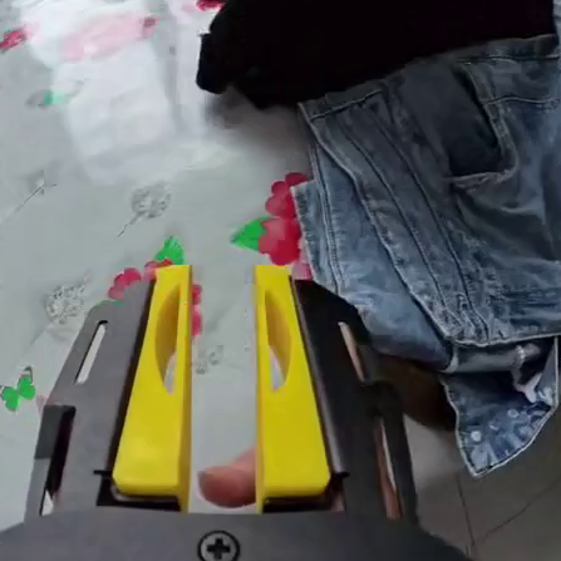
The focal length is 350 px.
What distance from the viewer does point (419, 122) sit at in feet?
0.779

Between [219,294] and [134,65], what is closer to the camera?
[219,294]

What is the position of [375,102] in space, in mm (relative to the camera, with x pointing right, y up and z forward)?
(77, 133, 247)

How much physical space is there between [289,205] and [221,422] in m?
0.160

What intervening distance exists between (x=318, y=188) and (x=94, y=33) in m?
0.364

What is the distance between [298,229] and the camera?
25.6 centimetres

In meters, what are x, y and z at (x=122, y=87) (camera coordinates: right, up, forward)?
(-0.152, 0.198, 0.299)

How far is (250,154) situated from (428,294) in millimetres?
172

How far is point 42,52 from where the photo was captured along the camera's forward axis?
1.053 ft

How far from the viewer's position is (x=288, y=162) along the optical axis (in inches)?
10.89

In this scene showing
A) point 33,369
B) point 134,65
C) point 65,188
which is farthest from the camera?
point 134,65

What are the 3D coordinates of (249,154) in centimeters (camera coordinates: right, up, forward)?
(-2.3, 10.2, 27.6)

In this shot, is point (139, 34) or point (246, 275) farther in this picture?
point (139, 34)

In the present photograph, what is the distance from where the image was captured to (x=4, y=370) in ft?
0.640

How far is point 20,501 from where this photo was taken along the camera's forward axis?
0.165 metres

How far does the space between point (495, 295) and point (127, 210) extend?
0.897 feet

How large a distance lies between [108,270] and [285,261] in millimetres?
127

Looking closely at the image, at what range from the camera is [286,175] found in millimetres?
272

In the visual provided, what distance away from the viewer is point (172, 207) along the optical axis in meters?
0.253

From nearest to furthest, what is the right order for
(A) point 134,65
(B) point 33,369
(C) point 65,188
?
1. (B) point 33,369
2. (C) point 65,188
3. (A) point 134,65

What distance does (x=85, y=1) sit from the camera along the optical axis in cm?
36.9

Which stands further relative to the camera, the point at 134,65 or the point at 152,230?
the point at 134,65

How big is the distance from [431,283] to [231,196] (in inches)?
6.07
